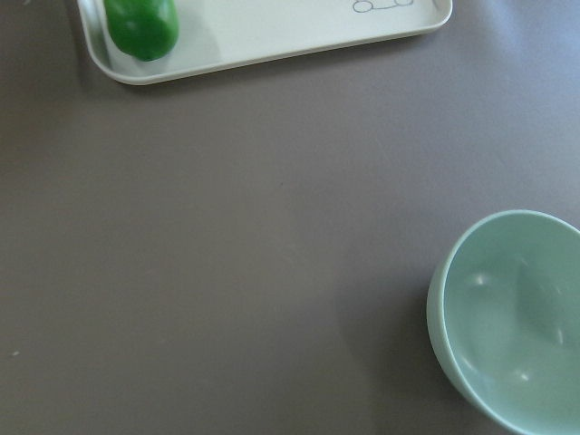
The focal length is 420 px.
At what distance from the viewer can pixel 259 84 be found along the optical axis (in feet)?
1.062

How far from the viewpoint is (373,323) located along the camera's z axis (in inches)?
11.32

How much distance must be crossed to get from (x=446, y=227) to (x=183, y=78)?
0.226 m

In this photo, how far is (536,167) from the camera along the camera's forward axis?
0.346m

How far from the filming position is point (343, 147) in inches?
12.63

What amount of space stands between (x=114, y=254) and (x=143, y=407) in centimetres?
9.5

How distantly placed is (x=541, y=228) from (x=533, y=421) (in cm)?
12.6

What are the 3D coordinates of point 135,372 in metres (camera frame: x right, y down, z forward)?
(-0.094, 0.092, 0.254)

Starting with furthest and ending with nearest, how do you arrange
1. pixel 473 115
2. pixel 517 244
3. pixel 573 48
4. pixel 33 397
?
pixel 573 48 > pixel 473 115 > pixel 517 244 > pixel 33 397

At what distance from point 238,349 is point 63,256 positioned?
0.411ft

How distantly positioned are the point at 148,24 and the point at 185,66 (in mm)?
43

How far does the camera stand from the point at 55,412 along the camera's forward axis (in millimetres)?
241

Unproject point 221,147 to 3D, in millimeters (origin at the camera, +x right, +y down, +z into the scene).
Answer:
(-50, -52, 304)

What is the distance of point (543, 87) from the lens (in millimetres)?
371

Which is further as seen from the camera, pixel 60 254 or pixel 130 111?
pixel 130 111

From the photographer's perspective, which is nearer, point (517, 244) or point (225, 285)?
point (225, 285)

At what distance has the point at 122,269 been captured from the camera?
0.270m

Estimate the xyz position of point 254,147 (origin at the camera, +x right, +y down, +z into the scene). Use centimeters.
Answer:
(-2.7, -5.3, 30.8)

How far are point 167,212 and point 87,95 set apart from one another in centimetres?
10.3

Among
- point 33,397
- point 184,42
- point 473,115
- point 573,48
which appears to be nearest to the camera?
point 33,397

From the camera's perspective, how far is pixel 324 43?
335 mm

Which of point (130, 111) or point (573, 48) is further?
point (573, 48)

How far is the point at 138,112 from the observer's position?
0.987 feet
